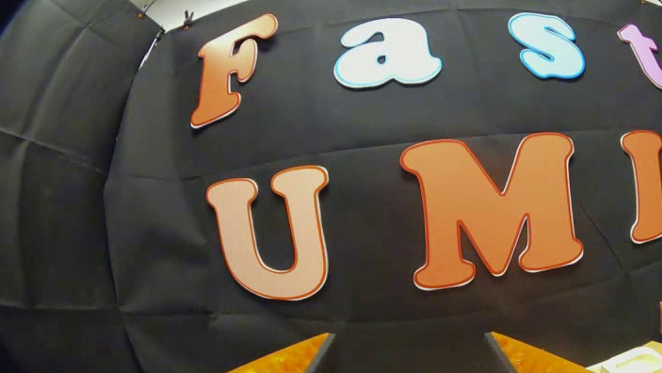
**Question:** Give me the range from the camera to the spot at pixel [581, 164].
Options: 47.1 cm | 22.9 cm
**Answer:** 47.1 cm

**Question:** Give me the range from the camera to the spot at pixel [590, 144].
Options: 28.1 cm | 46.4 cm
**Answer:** 46.4 cm

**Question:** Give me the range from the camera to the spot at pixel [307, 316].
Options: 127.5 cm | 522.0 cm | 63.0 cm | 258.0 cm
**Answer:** 63.0 cm

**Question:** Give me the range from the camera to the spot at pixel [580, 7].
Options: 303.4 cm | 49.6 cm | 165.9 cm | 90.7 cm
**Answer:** 49.6 cm

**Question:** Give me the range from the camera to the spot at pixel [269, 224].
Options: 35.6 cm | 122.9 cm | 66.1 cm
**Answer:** 66.1 cm

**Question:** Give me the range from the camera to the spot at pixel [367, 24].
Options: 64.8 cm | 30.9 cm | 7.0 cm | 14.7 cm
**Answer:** 64.8 cm

